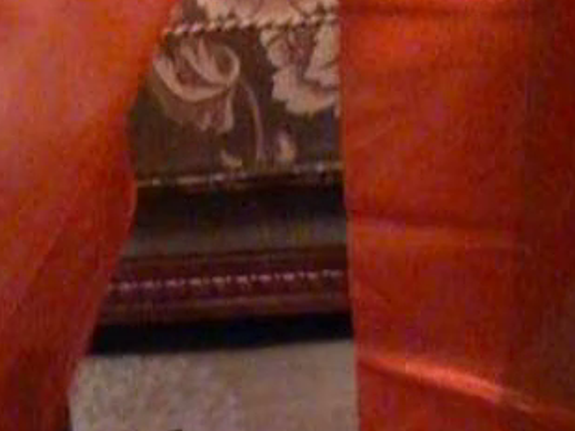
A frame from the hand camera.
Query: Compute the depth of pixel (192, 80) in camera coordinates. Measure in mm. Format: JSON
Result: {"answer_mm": 885}
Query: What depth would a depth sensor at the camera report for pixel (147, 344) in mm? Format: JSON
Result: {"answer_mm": 1124}
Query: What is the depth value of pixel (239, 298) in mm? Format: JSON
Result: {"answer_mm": 1020}
